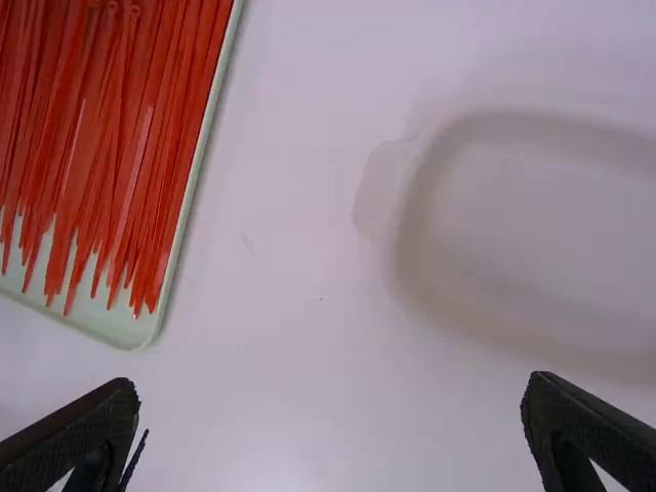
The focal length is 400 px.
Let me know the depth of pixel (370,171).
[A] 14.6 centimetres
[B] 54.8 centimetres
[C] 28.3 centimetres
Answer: C
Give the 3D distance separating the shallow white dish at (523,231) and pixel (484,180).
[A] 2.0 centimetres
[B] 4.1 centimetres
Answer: B
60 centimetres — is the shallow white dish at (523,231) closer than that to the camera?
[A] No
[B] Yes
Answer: B
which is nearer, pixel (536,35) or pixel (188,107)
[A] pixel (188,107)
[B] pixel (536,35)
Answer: B
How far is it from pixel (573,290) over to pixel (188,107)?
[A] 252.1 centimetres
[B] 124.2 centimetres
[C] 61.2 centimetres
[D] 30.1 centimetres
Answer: D
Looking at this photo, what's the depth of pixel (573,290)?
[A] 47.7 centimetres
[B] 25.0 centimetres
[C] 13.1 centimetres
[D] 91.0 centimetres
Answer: B
